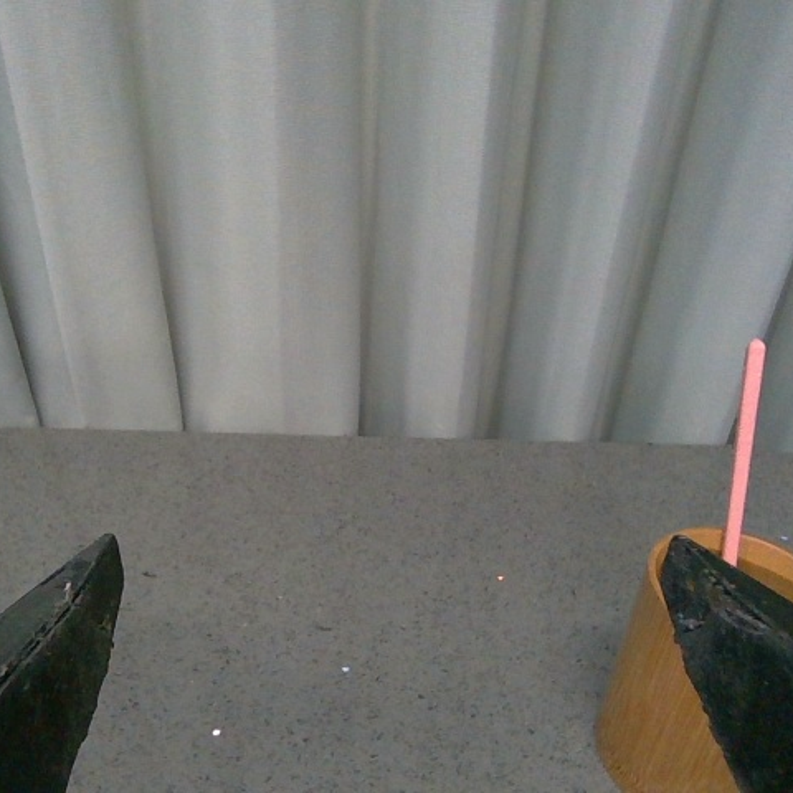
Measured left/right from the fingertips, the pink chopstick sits twenty centimetres to the right.
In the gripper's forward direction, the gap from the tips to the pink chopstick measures twenty-one centimetres.
